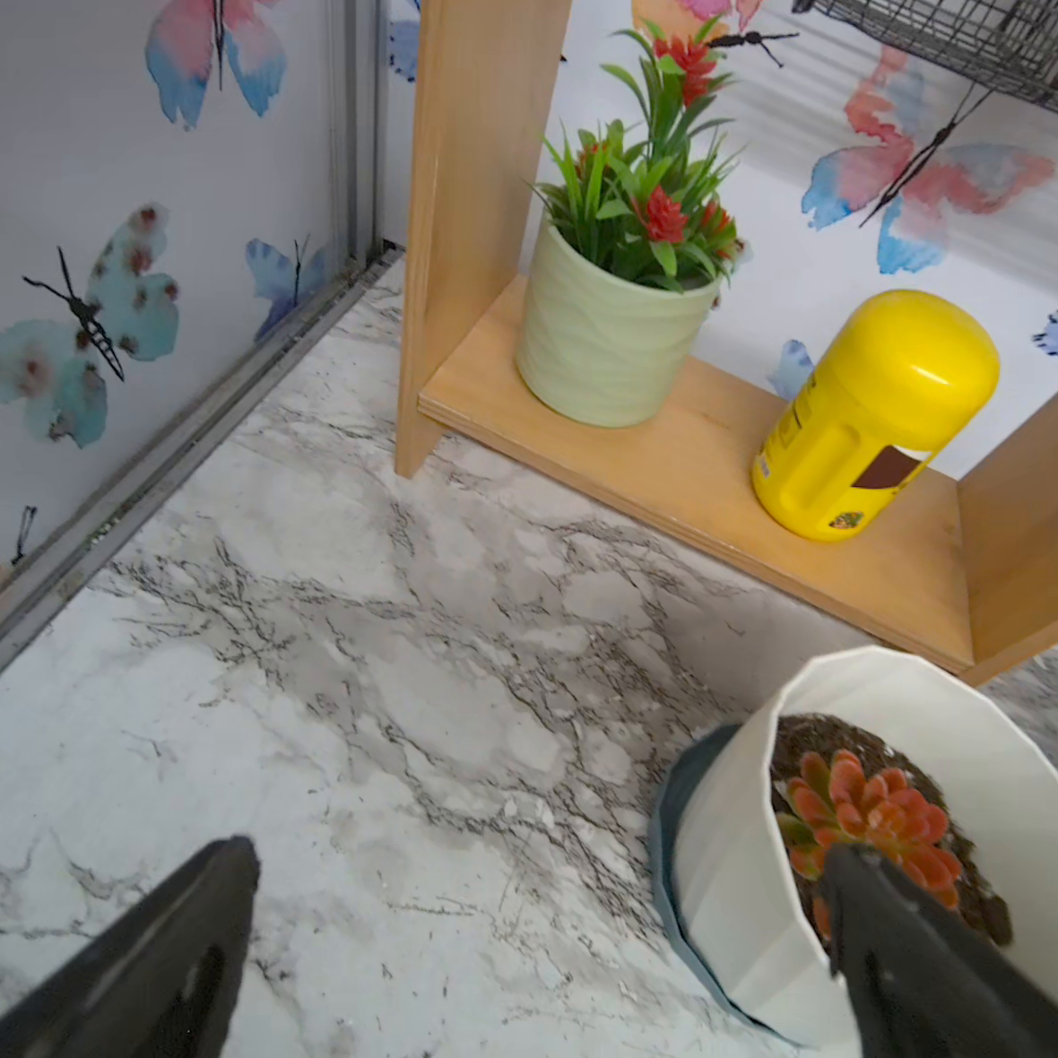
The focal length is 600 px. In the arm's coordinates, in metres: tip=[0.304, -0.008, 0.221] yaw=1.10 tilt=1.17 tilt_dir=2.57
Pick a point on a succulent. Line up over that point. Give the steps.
Succulent: at (871, 816)
Where the gripper would land: (417, 993)
Error right in the picture ≈ 0.152 m
Error up in the picture ≈ 0.045 m
Picture right, in the arm's axes = (cos(yaw), sin(yaw)) = (cos(1.10), sin(1.10)) = (0.454, 0.891)
Picture up, in the arm's axes = (-sin(yaw), cos(yaw)) = (-0.891, 0.454)
Move = error right · picture right + error up · picture up = 0.152 · (0.454, 0.891) + 0.045 · (-0.891, 0.454) = (0.029, 0.156) m
Goal = tip + move = (0.304, -0.008) + (0.029, 0.156) = (0.333, 0.148) m
Distance to move = √(0.029² + 0.156²) = 0.159 m
Lined up already (within 0.02 m)? 0.159 ≥ 0.02, so no
